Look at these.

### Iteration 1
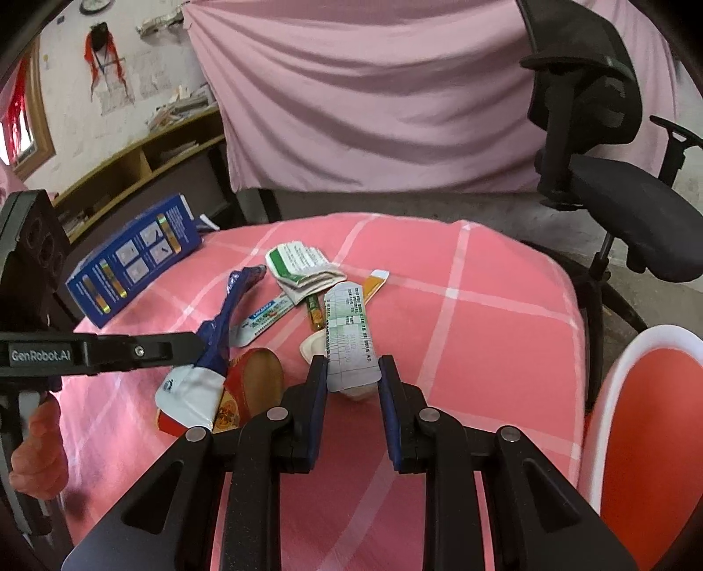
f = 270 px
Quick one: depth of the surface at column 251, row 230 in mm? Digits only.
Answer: 329
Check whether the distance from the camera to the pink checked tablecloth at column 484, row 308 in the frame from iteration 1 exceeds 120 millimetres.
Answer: Yep.

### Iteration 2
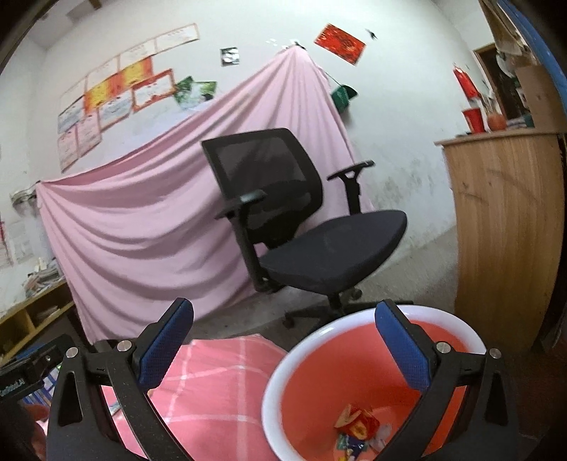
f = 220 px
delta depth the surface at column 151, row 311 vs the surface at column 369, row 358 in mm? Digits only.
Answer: 661
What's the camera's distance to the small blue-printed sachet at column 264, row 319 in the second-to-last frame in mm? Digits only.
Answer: 203
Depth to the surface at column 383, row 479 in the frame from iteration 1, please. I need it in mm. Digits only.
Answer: 103

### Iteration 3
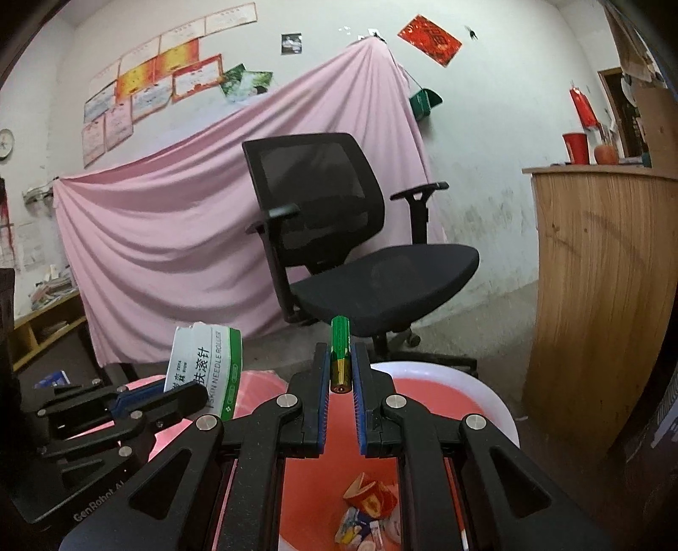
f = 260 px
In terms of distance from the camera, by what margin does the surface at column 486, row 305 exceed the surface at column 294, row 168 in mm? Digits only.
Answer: 518
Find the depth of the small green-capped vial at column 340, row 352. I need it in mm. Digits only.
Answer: 120
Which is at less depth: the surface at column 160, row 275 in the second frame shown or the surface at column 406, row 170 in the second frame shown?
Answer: surface at column 160, row 275 in the second frame shown
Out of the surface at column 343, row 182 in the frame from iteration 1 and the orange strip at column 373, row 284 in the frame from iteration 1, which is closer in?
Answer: orange strip at column 373, row 284 in the frame from iteration 1

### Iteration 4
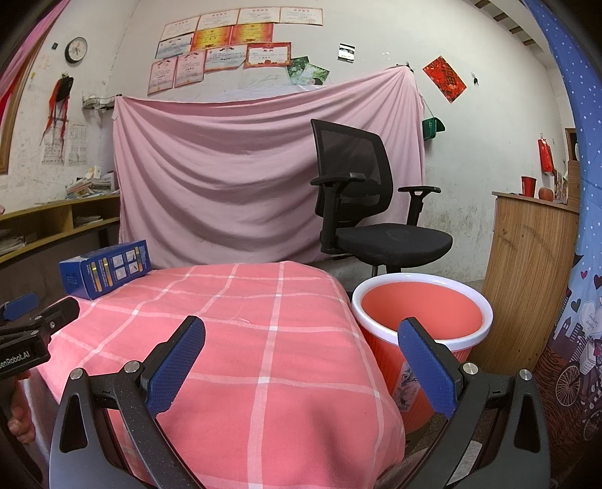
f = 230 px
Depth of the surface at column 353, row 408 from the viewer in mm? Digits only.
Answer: 152
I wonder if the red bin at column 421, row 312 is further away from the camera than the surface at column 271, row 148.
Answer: Nope.
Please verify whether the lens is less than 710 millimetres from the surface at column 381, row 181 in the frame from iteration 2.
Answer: Nope.
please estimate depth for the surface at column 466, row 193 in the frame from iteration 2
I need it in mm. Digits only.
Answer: 446
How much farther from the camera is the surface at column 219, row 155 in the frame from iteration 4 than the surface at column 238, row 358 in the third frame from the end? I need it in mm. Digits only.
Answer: 815
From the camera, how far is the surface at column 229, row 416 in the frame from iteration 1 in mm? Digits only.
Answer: 108
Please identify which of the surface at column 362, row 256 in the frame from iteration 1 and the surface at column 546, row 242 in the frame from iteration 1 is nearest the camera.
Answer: surface at column 362, row 256 in the frame from iteration 1
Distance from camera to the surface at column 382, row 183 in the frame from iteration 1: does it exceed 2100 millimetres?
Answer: Nope.
